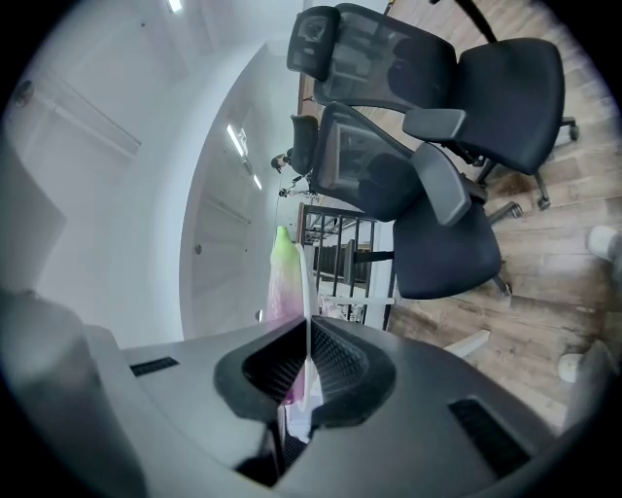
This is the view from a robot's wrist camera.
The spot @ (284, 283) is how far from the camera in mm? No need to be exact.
The camera is 121 millimetres from the spot @ (284, 283).
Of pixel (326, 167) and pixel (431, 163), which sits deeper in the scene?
Probably pixel (326, 167).
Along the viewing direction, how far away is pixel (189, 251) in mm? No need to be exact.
Around 1264 millimetres.
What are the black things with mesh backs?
They are office chairs.
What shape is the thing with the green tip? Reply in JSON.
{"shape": "long and tapered"}
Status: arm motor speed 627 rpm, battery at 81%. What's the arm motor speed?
The arm motor speed is 627 rpm.
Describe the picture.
A fisheye view past a gripper shows a long pink-and-green item, black mesh office chairs on a wood-look floor, and white walls.
